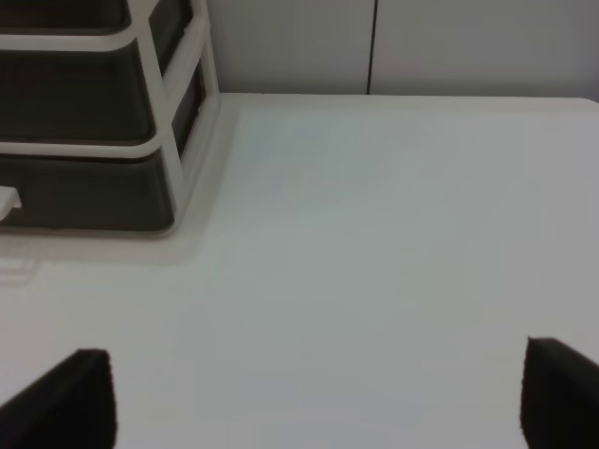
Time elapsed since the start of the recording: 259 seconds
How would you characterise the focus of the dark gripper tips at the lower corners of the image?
The gripper tips appear blurred and out of focus.
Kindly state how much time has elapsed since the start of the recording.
The elapsed time is 259 seconds.
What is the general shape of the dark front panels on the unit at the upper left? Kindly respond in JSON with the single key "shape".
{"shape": "rectangular"}
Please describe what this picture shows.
The picture shows a largely empty white surface with part of a white-framed unit with dark panels at the upper left, a pale grey backdrop behind it, and the dark tips of a gripper at the lower corners.
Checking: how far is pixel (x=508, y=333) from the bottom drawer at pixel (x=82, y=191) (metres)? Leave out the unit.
0.342
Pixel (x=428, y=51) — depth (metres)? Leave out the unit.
0.634
